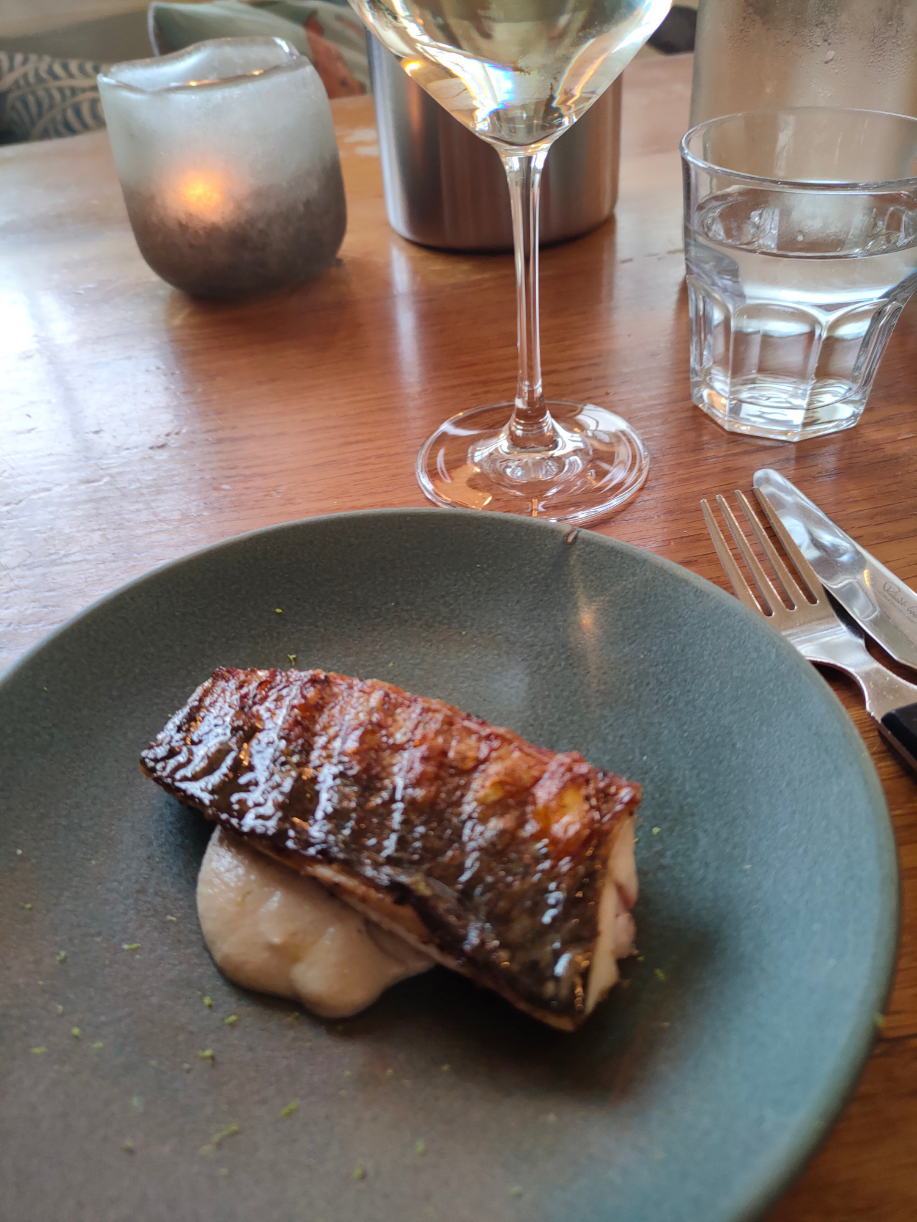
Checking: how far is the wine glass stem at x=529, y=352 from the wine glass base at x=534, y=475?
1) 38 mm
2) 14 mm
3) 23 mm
1
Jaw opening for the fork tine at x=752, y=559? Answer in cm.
0.3 cm
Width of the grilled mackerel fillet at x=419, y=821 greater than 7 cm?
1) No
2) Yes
1
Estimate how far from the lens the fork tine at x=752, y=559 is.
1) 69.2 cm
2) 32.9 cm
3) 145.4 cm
2
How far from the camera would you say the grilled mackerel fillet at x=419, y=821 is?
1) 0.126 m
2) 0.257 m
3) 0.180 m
2
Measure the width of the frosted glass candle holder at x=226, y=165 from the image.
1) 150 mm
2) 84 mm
2
